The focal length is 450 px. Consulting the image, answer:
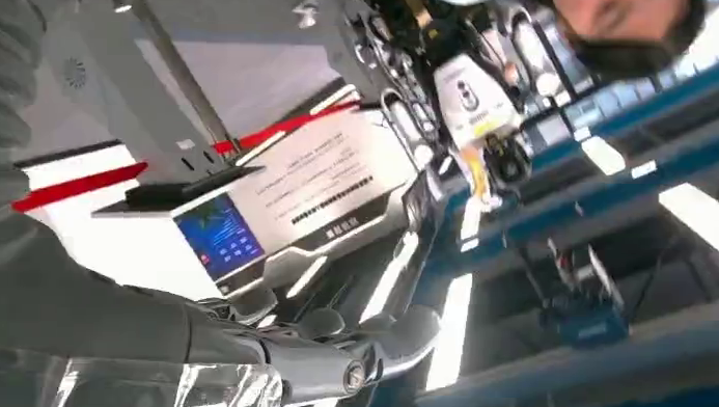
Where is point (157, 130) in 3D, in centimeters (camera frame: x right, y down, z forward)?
(-60.1, -21.7, 129.4)

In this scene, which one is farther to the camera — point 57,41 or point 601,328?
point 601,328

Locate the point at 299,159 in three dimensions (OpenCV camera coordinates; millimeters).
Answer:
(-1153, -835, 8478)

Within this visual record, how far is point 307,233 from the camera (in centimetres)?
895.0

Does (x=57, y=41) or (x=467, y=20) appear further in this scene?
(x=467, y=20)

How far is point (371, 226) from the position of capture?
8481 millimetres

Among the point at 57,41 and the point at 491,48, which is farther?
the point at 491,48

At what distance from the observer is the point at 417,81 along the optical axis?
2022 millimetres

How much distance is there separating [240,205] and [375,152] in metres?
3.078

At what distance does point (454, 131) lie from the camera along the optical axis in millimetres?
1973

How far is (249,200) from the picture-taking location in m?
9.047

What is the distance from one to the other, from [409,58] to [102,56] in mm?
1258

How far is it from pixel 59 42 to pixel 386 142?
22.467ft

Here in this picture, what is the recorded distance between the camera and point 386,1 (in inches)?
79.44

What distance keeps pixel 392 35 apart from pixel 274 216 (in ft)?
24.036

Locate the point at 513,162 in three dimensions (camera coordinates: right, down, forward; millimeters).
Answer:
(704, -189, 2116)

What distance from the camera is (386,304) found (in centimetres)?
458.3

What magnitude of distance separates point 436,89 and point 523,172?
58.8cm

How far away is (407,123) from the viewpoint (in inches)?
82.15

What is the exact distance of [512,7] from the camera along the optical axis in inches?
73.39

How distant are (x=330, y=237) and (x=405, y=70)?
6.944 metres
